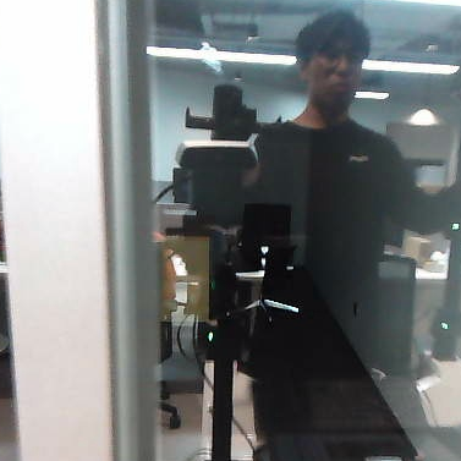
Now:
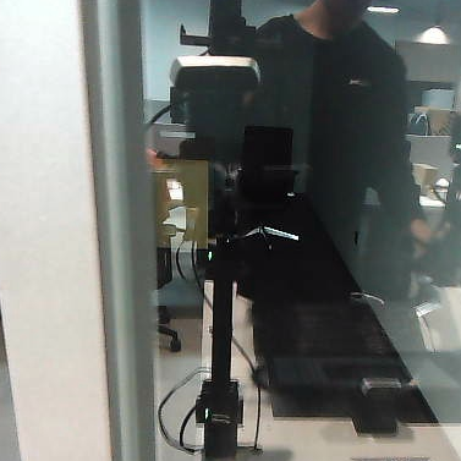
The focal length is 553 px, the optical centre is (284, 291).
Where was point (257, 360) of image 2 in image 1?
[257, 439]
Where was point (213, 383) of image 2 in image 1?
out of view
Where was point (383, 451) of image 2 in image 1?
out of view
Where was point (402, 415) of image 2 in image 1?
out of view
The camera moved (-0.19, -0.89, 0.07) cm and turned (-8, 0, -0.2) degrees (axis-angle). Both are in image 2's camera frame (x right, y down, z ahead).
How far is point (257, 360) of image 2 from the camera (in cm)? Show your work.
Same point in image 1: (257, 439)
Lens distortion: small
With the camera's turn undone = (257, 439) rotated by (8, 0, 0.2) degrees = (257, 359)
Shift in y = 359 - 360 = -1 px, too small to triangulate
Estimated depth ≈ 132.8 cm
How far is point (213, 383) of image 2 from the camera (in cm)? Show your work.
Same point in image 1: out of view, so can't triangulate
Estimated depth ≈ 95.8 cm
